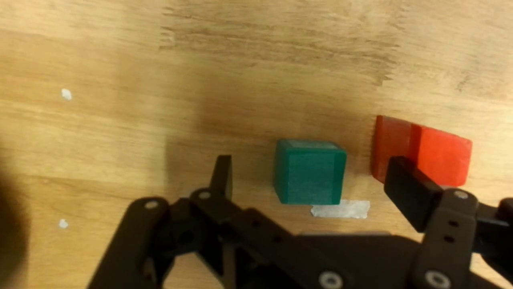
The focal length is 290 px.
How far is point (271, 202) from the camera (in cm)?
18.6
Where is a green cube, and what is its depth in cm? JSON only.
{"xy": [309, 159], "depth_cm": 15.4}
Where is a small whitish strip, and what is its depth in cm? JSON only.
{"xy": [351, 209], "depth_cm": 19.3}
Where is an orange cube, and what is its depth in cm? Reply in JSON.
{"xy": [439, 151], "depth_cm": 14.7}
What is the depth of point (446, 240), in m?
0.084
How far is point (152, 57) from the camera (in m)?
0.159
